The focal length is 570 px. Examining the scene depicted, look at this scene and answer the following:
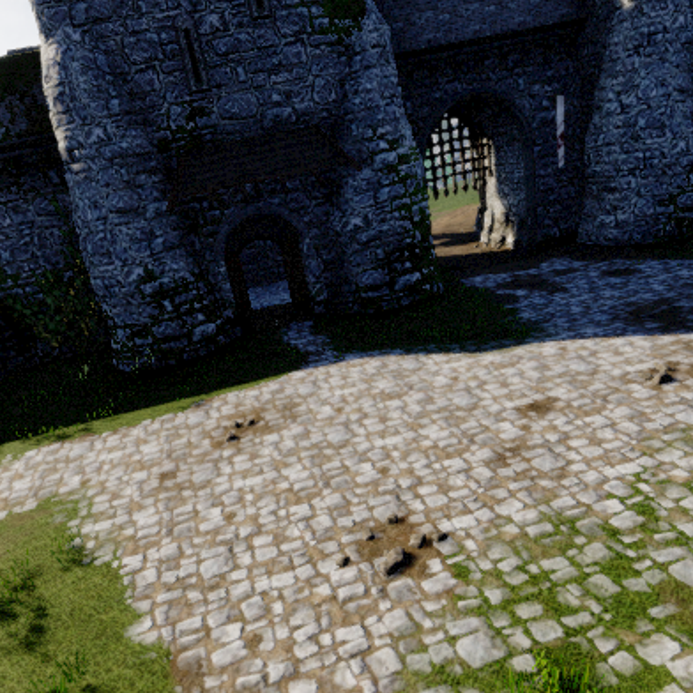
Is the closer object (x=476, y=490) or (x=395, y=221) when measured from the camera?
(x=476, y=490)

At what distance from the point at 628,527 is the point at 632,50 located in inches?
795

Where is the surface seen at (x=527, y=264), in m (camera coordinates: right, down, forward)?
(7.10, -3.21, 23.25)

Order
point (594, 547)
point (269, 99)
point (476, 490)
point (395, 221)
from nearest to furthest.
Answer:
point (594, 547)
point (476, 490)
point (269, 99)
point (395, 221)

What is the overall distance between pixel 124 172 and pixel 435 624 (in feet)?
50.9

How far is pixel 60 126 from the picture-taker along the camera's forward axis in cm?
1640

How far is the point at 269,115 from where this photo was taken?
18396 mm

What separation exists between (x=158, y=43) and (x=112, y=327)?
29.0ft

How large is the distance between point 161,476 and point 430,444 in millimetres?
5300

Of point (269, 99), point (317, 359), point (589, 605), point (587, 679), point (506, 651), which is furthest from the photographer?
point (269, 99)

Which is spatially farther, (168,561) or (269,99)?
(269,99)

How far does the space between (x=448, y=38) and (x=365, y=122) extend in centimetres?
621

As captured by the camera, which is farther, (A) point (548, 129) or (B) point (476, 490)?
(A) point (548, 129)

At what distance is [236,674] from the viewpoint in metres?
6.38

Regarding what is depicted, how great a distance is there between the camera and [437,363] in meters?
14.5

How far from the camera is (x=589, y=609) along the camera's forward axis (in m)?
6.63

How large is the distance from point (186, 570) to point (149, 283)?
11.5 meters

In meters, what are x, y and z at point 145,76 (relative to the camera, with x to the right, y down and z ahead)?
(-6.12, -8.13, 17.01)

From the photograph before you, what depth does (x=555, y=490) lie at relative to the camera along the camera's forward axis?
28.7ft

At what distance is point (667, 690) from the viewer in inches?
221

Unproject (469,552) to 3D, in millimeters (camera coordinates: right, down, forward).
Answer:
(1651, 2825, 7771)

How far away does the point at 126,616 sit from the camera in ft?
24.6

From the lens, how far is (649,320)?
1478 cm
